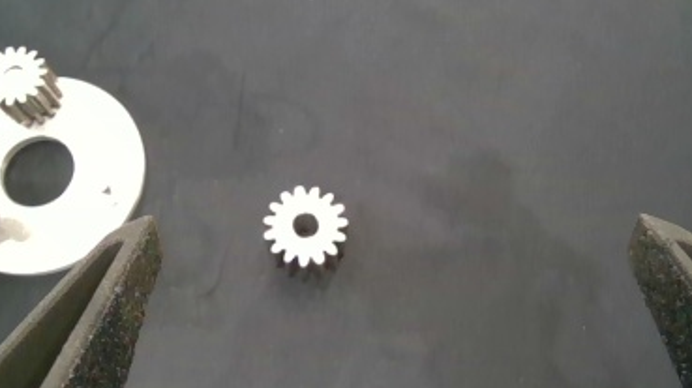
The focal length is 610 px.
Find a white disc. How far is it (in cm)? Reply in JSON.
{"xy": [49, 235], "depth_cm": 38.2}
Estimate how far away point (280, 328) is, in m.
0.375
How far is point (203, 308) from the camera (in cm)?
37.9
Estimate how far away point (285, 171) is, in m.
0.403
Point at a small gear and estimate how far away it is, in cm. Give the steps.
Pixel: (19, 85)
Endpoints: (0, 108), (43, 64)
Size in pixels = sqrt((43 - 0)^2 + (108 - 64)^2) = 62 px
Real size ≈ 3.9 cm
Distance from the camera = focal length * real size / size in pixels = 610 * 3.9 / 62 = 38.4 cm
